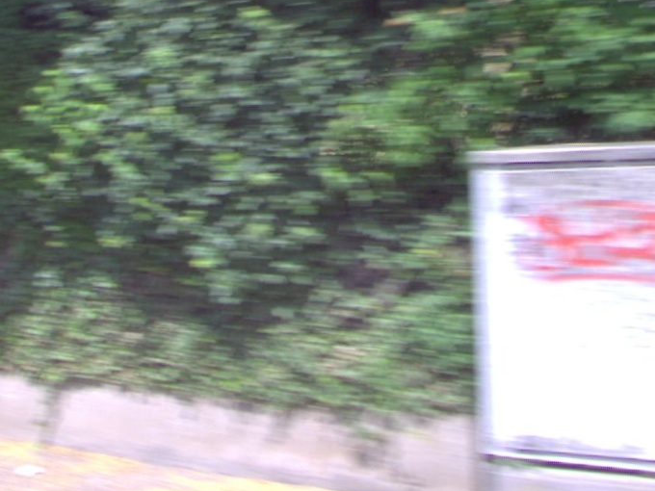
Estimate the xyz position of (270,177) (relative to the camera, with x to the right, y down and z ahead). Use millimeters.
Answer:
(-234, -261, 3748)

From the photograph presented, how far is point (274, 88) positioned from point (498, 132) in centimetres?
86

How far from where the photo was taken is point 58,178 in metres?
4.04

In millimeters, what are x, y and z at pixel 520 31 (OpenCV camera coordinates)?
(673, -727, 3360)

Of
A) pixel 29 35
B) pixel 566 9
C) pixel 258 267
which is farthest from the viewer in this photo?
pixel 29 35

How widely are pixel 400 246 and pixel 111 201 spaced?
50.1 inches

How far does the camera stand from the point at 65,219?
4.19 m

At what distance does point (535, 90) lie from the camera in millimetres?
3424

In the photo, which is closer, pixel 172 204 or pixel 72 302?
pixel 172 204

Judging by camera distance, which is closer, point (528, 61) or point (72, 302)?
point (528, 61)

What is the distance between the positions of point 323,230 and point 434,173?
1.63ft

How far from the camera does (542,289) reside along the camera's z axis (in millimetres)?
3140

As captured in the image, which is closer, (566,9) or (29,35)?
(566,9)

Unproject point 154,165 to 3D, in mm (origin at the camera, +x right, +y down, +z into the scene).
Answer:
(-716, -320, 3839)

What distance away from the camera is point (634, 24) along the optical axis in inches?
127

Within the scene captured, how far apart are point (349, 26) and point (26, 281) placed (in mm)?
1951

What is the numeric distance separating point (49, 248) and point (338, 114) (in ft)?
5.19

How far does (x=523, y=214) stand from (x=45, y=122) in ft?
6.81

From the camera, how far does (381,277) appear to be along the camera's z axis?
3.77 metres

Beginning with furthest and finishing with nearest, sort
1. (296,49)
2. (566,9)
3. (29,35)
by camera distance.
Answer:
(29,35)
(296,49)
(566,9)

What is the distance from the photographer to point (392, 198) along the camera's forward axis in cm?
365

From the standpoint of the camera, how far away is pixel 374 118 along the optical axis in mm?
3565

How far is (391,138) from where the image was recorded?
3561 mm
